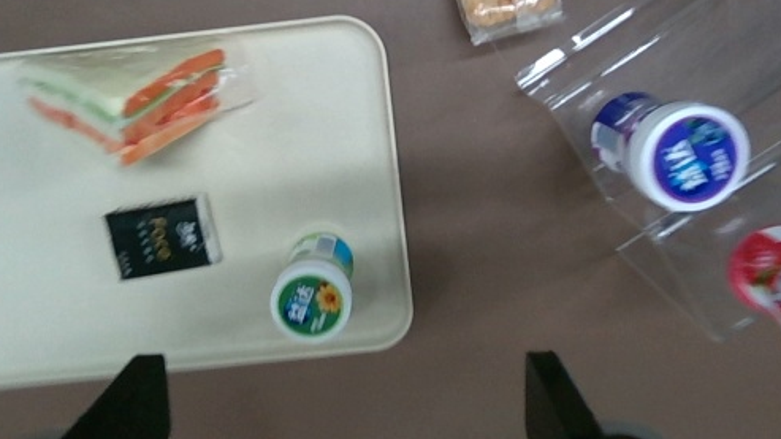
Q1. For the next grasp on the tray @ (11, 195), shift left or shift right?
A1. For the tray @ (11, 195), it's left.

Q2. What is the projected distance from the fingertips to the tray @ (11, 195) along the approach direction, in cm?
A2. About 32.3 cm along the axis.

